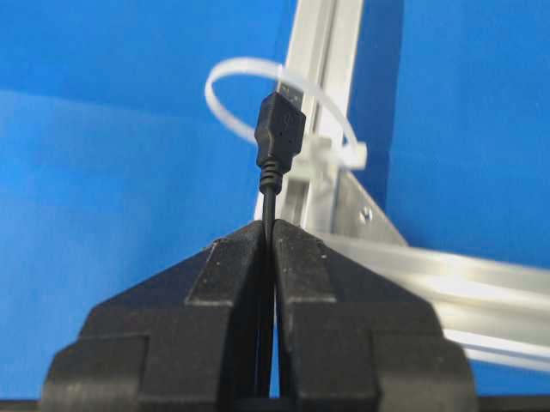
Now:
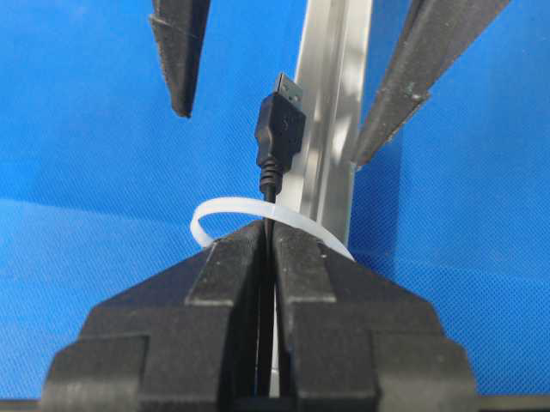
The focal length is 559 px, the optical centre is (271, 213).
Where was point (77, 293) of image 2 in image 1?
[102, 176]
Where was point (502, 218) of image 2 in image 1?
[490, 120]
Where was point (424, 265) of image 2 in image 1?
[417, 158]
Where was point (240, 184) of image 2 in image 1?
[250, 87]
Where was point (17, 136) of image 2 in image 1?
[47, 44]
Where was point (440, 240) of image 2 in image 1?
[432, 138]
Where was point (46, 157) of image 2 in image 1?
[74, 62]
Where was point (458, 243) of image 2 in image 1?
[449, 140]
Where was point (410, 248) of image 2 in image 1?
[405, 144]
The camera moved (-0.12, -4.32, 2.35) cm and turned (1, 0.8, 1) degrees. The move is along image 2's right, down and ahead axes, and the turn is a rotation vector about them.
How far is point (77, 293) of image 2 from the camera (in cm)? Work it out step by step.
Match in image 1: (102, 176)
Lens distortion: small
With the camera's turn undone = (102, 176) rotated by (-1, -0.8, -1) degrees = (93, 189)
Disparity in y = 189 - 293 = -104 px
Pixels from centre = 189 - 213 = -24 px
Depth = (focal length * move down - pixels from centre * move ahead) / disparity = (559 * (-4.32) - (-24) * 2.35) / (-104) = (-2414.88 - (-56.4)) / (-104) = -2358.48 / (-104) = 22.7 cm
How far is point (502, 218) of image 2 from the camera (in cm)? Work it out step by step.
Match in image 1: (490, 120)
Lens distortion: small
With the camera's turn undone = (490, 120) rotated by (-1, -0.8, -1) degrees = (479, 127)
Disparity in y = 127 - 218 = -91 px
Pixels from centre = 127 - 213 = -86 px
Depth = (focal length * move down - pixels from centre * move ahead) / disparity = (559 * (-4.32) - (-86) * 2.35) / (-91) = (-2414.88 - (-202.1)) / (-91) = -2212.78 / (-91) = 24.3 cm
